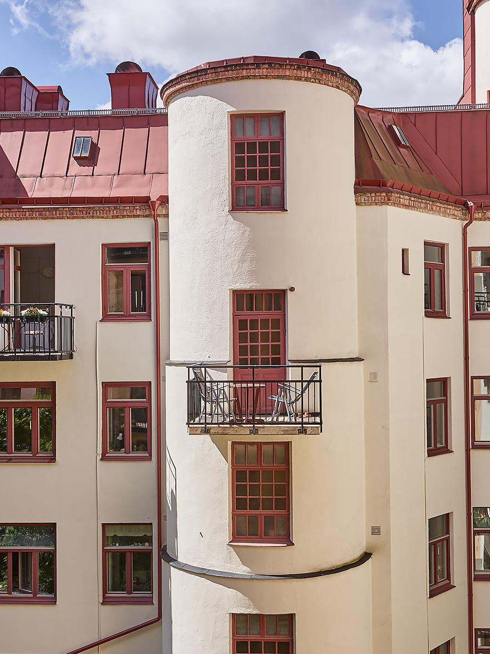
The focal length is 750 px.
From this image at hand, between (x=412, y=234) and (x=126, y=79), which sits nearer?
(x=412, y=234)

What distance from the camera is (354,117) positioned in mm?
17510

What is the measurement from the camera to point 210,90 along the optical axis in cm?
1625

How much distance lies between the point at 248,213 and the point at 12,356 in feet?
21.9

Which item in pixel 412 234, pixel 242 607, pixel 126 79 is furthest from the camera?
pixel 126 79

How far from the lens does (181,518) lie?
16089 millimetres

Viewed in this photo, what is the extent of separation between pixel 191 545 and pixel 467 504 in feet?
25.3

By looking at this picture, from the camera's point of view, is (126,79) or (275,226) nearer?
(275,226)

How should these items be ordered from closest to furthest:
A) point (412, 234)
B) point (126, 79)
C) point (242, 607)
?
point (242, 607) → point (412, 234) → point (126, 79)

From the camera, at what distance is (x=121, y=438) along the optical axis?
1851cm

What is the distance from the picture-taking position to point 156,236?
734 inches

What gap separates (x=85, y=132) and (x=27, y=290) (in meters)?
4.68

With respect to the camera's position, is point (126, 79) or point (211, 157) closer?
point (211, 157)

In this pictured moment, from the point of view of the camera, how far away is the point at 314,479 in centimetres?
1548

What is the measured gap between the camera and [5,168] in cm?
2039

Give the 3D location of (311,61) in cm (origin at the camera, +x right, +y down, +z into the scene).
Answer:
(139, -547, 1613)

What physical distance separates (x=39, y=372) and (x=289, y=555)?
776 cm

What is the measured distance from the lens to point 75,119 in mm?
21125

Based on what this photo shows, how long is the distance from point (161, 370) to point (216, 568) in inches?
204

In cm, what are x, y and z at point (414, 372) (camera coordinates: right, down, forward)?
(397, 109, 1762)

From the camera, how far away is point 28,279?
63.9ft

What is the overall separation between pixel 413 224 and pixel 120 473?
30.3 ft

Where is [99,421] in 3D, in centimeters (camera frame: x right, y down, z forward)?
(-357, 233, 1838)
